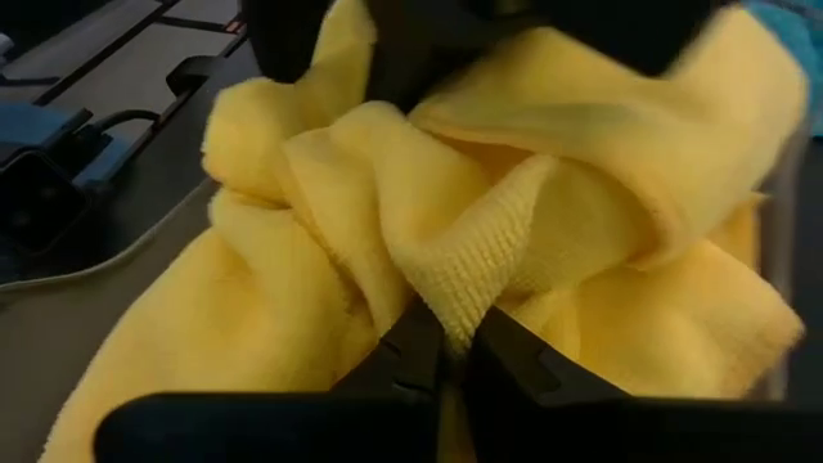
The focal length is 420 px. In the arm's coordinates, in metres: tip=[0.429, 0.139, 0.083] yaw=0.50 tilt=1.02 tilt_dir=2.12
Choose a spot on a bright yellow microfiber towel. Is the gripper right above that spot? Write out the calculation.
Bright yellow microfiber towel: pixel (533, 199)
Where the gripper would land: (454, 303)
Offset right in the image ~ 0.019 m
Offset up in the image ~ 0.012 m
Image right, in the arm's axes = (cos(yaw), sin(yaw)) = (cos(0.50), sin(0.50)) = (0.878, 0.479)
Image up, in the arm's axes = (-sin(yaw), cos(yaw)) = (-0.479, 0.878)
Move = offset right * image right + offset up * image up = 0.019 * (0.878, 0.479) + 0.012 * (-0.479, 0.878) = (0.011, 0.020) m
Target = tip + move = (0.429, 0.139) + (0.011, 0.020) = (0.440, 0.159) m
Distance to move = sqrt(0.011**2 + 0.020**2) = 0.023 m
Lined up (within 0.02 m)? 0.023 >= 0.02, so no
